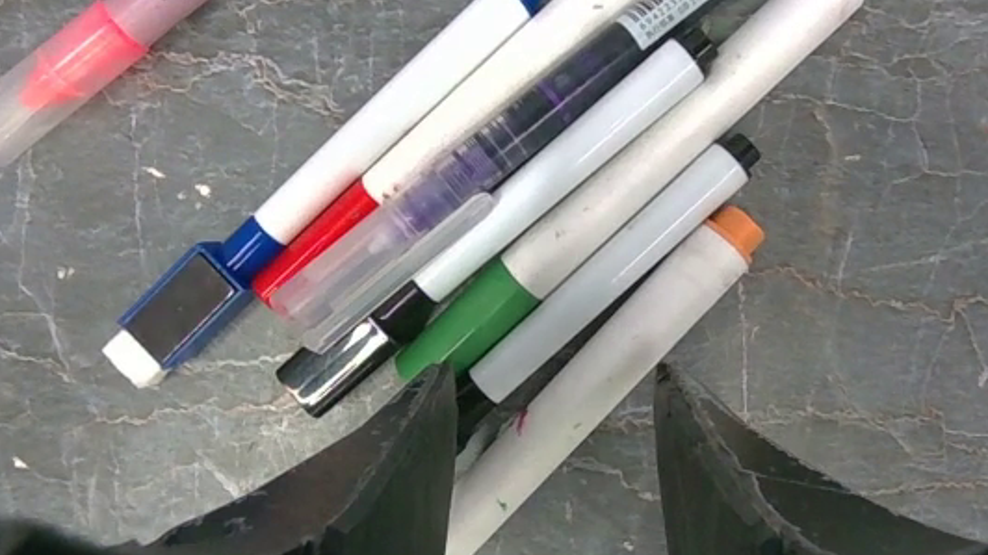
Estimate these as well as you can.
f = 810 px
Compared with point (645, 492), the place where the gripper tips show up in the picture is higher.
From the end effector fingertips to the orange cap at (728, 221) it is 5 cm.
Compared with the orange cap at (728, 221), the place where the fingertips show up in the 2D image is lower.
